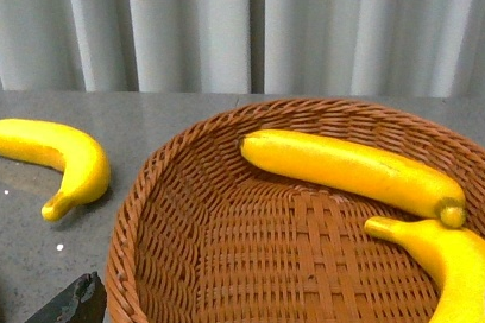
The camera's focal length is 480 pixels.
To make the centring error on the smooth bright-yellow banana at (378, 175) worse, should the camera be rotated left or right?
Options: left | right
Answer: left
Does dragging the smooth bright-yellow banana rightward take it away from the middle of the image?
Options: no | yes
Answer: yes
